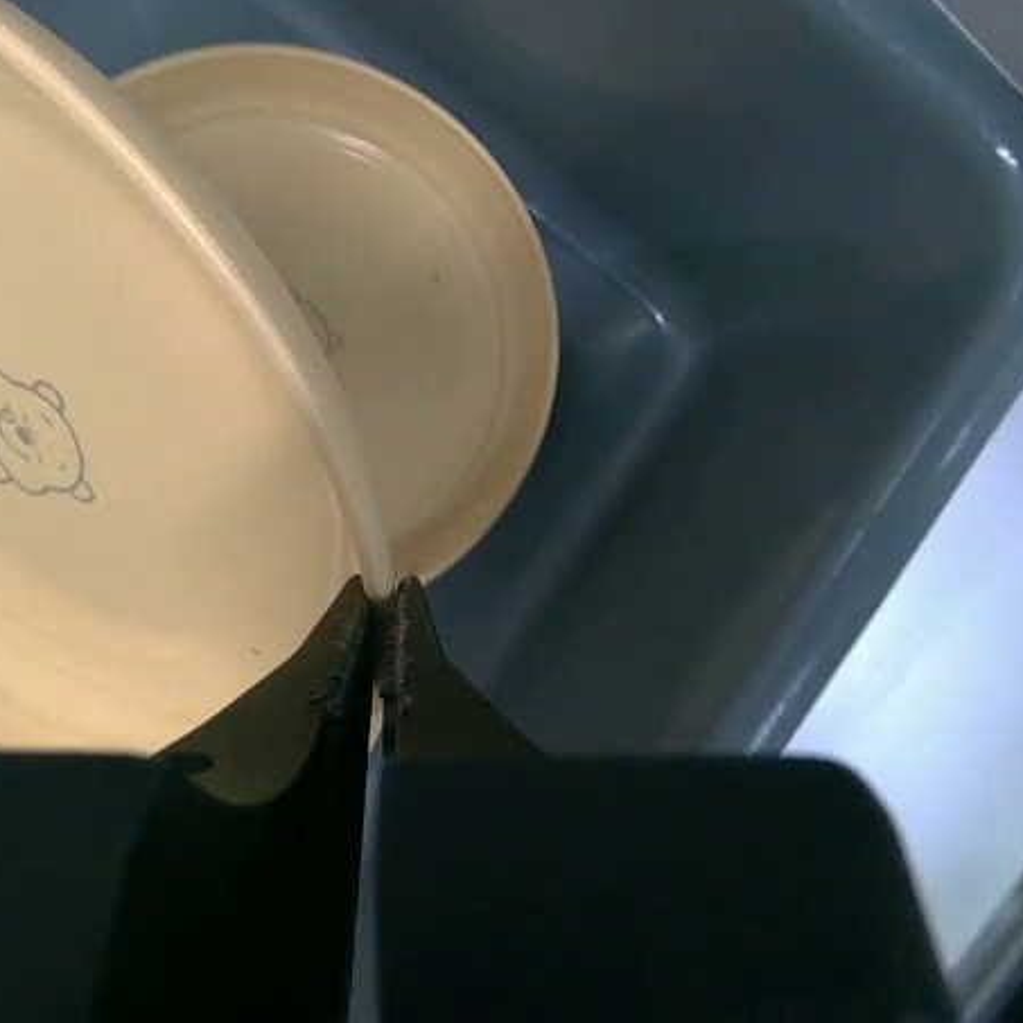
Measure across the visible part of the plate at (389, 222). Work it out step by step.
Actual size ≈ 16.9 cm
Edges: (264, 46), (519, 485)
Apparent size = √((519 − 264)² + (485 − 46)²) = 508 px
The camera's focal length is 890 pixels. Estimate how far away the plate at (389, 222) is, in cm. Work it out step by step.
Depth = focal length × actual size ÷ apparent size = 890 × 16.9 ÷ 508 = 29.6 cm
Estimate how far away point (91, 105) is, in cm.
10.1
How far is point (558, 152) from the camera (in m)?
0.323
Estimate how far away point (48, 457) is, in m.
0.170
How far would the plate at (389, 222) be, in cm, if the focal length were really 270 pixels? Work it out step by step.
Depth = focal length × actual size ÷ apparent size = 270 × 16.9 ÷ 508 = 9.0 cm
